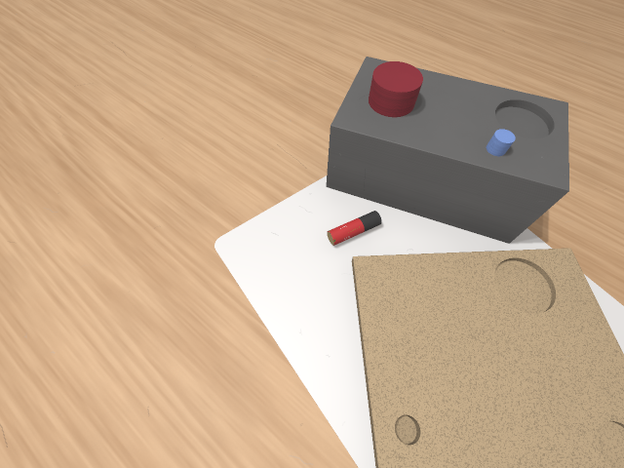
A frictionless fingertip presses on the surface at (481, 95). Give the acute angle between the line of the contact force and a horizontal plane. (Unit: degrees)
roughly 90°
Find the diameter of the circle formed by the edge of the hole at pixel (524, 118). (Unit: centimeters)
roughly 4.6 centimeters
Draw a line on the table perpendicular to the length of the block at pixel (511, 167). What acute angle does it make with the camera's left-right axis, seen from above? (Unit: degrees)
roughly 69°
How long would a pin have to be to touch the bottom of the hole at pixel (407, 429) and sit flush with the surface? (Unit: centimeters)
roughly 0.9 centimeters
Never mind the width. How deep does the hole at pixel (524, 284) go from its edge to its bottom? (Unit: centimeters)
roughly 0.5 centimeters
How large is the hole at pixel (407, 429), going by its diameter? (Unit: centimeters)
roughly 1.7 centimeters
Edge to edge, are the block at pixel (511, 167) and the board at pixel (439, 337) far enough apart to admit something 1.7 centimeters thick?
no
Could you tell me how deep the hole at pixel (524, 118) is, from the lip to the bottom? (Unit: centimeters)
roughly 0.7 centimeters
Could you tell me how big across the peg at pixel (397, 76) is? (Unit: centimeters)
roughly 3.9 centimeters
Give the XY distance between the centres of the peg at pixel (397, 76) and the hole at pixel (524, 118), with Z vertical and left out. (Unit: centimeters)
roughly 10.8 centimeters
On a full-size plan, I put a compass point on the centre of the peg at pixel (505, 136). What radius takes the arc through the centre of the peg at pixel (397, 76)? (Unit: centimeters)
roughly 9.1 centimeters
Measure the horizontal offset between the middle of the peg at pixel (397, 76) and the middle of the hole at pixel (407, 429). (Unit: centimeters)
roughly 23.9 centimeters
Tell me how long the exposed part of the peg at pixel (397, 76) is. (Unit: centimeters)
roughly 2.3 centimeters
